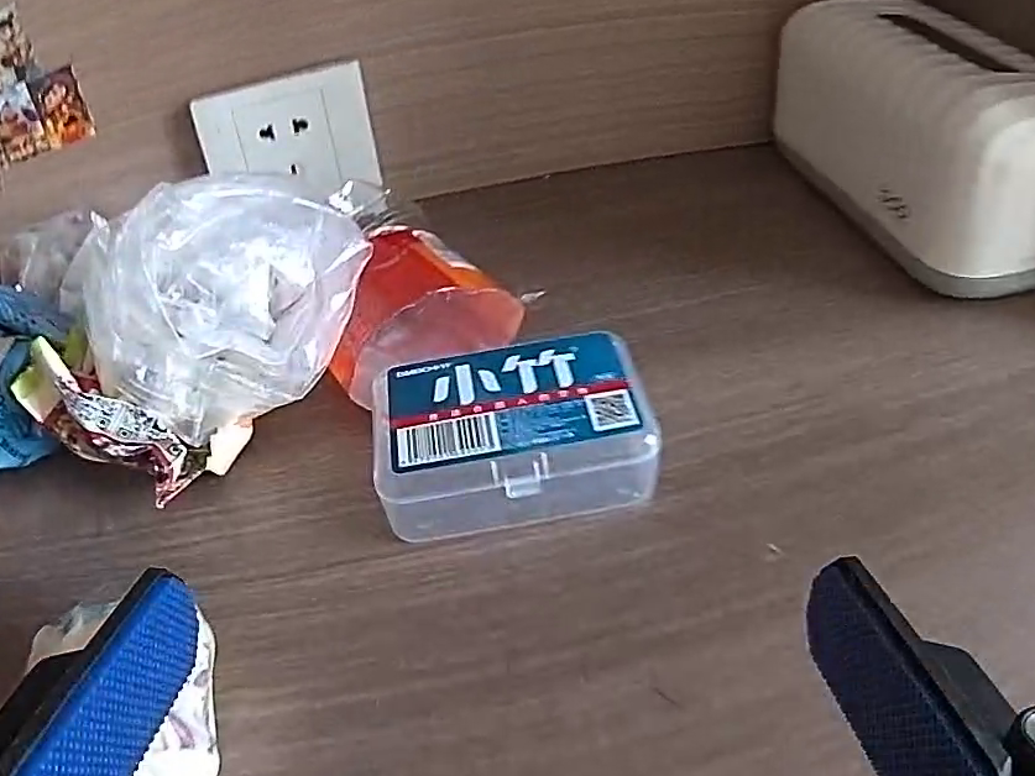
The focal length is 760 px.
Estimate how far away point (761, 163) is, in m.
0.394
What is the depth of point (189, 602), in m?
0.106
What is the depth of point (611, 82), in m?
0.372
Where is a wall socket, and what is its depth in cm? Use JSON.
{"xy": [302, 126], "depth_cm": 35.1}
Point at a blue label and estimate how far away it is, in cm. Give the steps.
Position in the image: (555, 388)
Edge pixels: (390, 422), (629, 378)
Size in pixels = √((629 − 390)² + (422 − 378)²) = 243 px
Real size ≈ 7.4 cm
Distance = focal length × real size ÷ size in pixels = 760 × 7.4 ÷ 243 = 23.1 cm
